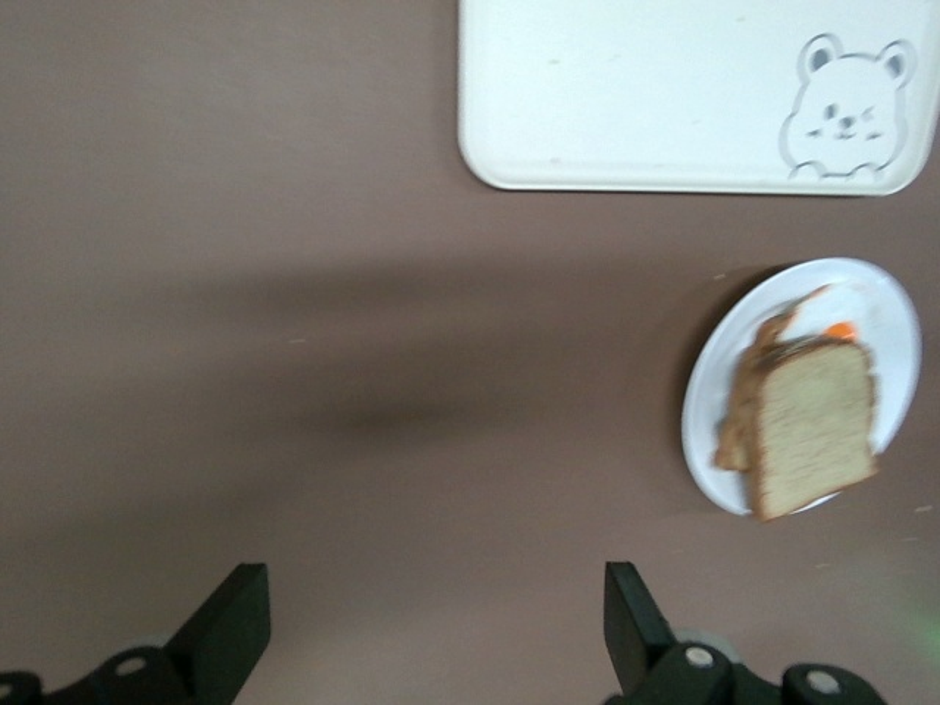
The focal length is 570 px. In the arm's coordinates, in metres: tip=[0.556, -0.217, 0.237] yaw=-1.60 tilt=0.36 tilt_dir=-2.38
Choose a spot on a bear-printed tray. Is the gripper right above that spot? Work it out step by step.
Bear-printed tray: at (745, 96)
Where the gripper would land: (366, 338)
Offset right in the picture ≈ 0.279 m
Offset up in the picture ≈ 0.153 m
Picture right, in the arm's axes = (cos(yaw), sin(yaw)) = (cos(-1.60), sin(-1.60)) = (-0.029, -1.000)
Picture up, in the arm's axes = (-sin(yaw), cos(yaw)) = (1.000, -0.029)
Move = offset right · picture right + offset up · picture up = 0.279 · (-0.029, -1.000) + 0.153 · (1.000, -0.029) = (0.145, -0.283) m
Target = tip + move = (0.556, -0.217) + (0.145, -0.283) = (0.701, -0.500) m
Distance to move = √(0.145² + (-0.283)²) = 0.318 m
Lined up (within 0.02 m)? 0.318 ≥ 0.02, so no
